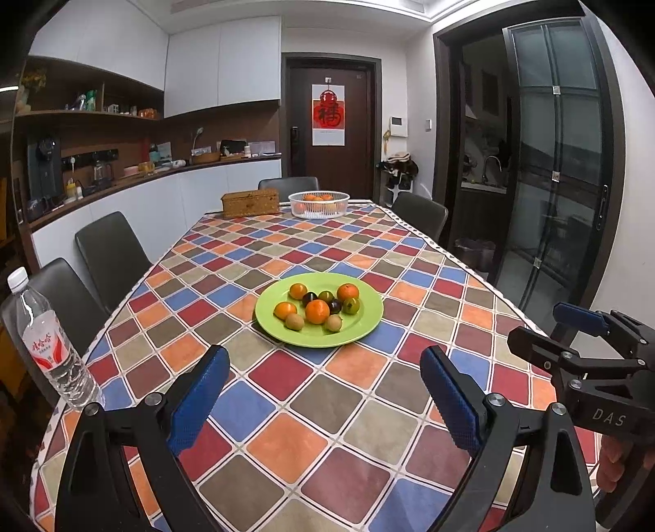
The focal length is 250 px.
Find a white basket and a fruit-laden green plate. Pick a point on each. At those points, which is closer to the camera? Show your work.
White basket: pixel (335, 207), depth ≈ 98.9 cm
Fruit-laden green plate: pixel (358, 325), depth ≈ 39.0 cm
Depths: 39.0 < 98.9
Closer: fruit-laden green plate
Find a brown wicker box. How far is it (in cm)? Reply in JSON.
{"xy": [244, 204], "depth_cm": 102.7}
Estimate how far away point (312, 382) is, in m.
0.31
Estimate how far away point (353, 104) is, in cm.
213.6
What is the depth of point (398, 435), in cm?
23.5
